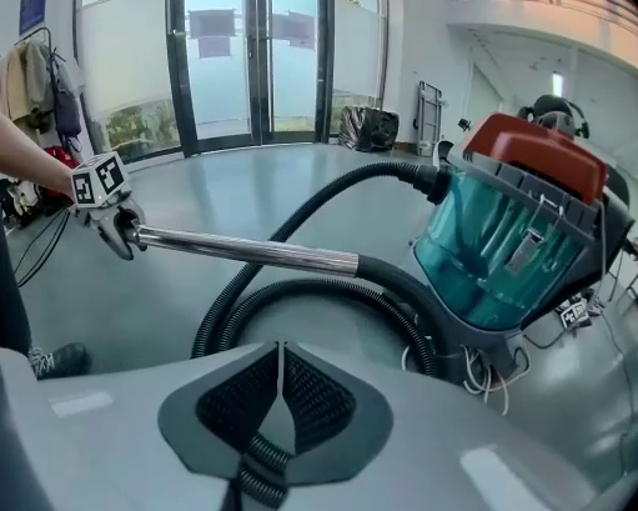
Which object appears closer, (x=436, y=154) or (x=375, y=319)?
(x=375, y=319)

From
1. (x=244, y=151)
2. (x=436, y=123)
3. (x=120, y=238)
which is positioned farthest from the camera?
(x=436, y=123)

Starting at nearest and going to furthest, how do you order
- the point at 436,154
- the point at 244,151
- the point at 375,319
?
the point at 375,319 < the point at 436,154 < the point at 244,151

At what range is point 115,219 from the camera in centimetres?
21.9

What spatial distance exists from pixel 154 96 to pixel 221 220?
1.687 metres

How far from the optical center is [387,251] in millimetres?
595

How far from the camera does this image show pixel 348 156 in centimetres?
170.5

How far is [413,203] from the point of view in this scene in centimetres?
95.9

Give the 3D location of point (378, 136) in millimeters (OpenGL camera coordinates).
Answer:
(726, 1336, -1982)

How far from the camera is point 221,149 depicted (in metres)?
1.611

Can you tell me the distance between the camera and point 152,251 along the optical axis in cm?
45.7

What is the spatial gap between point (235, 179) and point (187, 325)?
0.924 meters

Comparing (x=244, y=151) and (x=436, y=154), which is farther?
(x=244, y=151)

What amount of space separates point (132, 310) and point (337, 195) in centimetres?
88.9

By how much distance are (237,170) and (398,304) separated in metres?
1.216

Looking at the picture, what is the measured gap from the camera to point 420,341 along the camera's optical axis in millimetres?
323

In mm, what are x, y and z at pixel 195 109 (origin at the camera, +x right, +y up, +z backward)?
(-1075, 1365, -1251)

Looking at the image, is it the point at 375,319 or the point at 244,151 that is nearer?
the point at 375,319

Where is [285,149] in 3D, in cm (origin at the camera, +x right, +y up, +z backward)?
(-31.1, 107.6, -176.0)

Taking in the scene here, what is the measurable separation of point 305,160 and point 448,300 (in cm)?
143.1

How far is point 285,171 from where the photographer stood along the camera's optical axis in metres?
1.151

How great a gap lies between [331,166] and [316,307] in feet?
4.016

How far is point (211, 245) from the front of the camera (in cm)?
26.6
